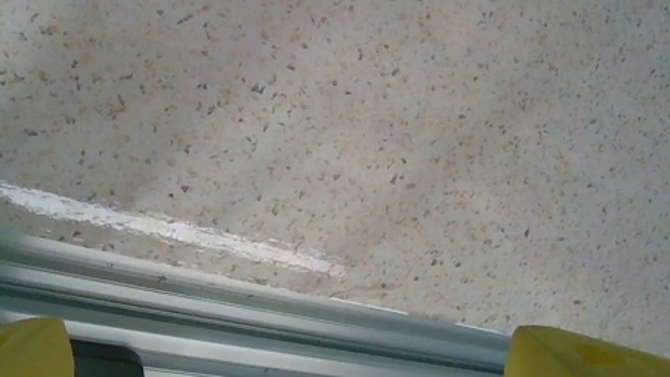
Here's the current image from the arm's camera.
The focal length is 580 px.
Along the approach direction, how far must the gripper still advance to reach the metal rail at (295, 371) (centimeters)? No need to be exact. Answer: 14 cm
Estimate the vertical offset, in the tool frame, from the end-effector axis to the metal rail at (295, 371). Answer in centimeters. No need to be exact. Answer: 17 cm down
